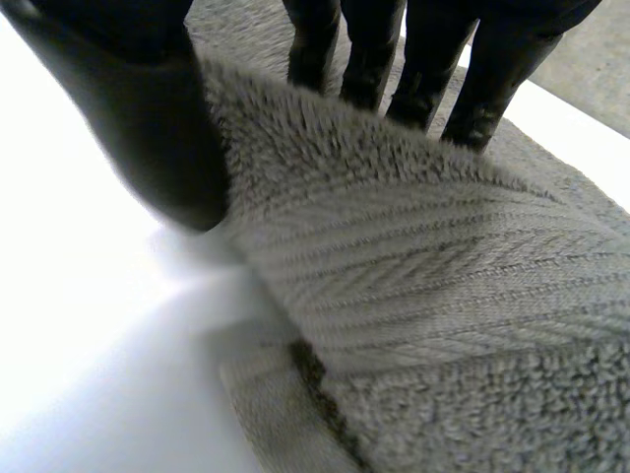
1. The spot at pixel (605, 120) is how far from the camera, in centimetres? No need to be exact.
Somewhere near 57 centimetres.
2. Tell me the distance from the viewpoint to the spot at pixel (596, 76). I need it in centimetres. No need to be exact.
It's 56 centimetres away.
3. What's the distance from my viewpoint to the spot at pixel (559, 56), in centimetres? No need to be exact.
It's roughly 59 centimetres from the lens.
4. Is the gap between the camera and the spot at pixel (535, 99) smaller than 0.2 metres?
No
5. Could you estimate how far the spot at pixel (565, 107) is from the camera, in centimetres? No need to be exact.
56 centimetres, roughly.
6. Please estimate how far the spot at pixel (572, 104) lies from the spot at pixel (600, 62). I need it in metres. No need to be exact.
0.06 metres or so.
